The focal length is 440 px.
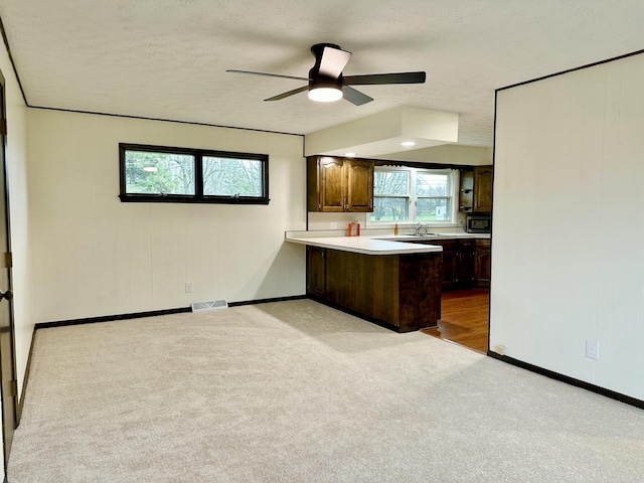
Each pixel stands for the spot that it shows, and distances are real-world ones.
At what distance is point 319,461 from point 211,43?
2.49 metres

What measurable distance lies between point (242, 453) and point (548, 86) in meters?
3.25

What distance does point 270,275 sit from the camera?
5.98 m

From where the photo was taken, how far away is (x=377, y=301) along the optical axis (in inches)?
187

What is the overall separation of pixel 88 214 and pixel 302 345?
2754 mm

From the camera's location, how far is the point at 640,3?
2.14m

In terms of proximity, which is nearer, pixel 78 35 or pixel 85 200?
pixel 78 35

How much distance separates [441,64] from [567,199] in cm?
133

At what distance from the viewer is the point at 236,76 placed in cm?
341

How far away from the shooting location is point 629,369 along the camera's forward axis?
2871 mm

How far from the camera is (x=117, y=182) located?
490 cm

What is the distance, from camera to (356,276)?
5.08m

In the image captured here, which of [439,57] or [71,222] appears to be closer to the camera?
[439,57]

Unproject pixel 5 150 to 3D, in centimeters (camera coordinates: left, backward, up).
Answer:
(181, -251, 52)

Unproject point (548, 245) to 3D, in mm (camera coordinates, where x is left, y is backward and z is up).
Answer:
(-1719, -3334, -27)

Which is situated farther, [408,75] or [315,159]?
[315,159]

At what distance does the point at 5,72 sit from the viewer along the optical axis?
8.99 ft

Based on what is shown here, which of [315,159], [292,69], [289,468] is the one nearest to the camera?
[289,468]

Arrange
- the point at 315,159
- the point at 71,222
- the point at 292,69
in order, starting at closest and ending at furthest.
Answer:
the point at 292,69 < the point at 71,222 < the point at 315,159

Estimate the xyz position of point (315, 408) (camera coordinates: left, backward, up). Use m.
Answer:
(0.04, -2.81, -1.06)

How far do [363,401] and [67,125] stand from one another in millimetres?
4096

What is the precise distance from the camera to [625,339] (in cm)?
289

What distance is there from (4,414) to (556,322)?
11.5 feet
